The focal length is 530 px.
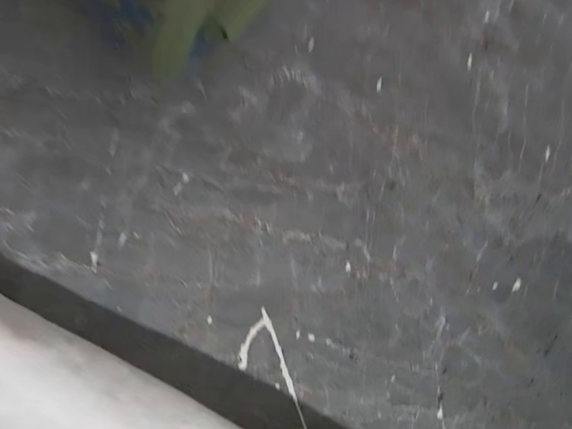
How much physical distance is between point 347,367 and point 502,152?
0.134 metres

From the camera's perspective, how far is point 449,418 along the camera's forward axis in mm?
285

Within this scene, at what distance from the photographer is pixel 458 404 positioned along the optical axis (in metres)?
0.287

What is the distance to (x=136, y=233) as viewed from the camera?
196 millimetres

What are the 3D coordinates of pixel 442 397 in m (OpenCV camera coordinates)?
(0.075, 0.086, 0.281)

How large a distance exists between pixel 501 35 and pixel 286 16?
0.125 meters

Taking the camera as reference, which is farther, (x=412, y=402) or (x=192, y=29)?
(x=412, y=402)

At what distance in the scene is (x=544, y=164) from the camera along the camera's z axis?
0.313 meters

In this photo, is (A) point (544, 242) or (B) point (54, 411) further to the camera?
(A) point (544, 242)

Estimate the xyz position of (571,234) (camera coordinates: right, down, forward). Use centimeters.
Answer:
(15.4, 1.1, 32.7)

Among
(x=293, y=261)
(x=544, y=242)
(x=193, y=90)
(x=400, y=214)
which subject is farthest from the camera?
(x=544, y=242)

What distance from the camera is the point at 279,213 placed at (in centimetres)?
22.9

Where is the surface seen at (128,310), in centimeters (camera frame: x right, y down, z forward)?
(-6.1, 3.5, 19.6)

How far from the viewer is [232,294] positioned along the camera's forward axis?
0.717ft

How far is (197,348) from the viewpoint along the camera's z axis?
0.211m

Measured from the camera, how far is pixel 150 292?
0.200 m

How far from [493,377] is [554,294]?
5.9cm

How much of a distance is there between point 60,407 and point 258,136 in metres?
0.125

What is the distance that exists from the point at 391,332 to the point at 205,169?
119 millimetres

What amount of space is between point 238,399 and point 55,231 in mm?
100

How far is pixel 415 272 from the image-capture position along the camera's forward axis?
26.9 cm

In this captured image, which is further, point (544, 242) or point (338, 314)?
point (544, 242)

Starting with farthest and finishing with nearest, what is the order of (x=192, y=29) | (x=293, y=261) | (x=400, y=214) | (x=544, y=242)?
1. (x=544, y=242)
2. (x=400, y=214)
3. (x=293, y=261)
4. (x=192, y=29)
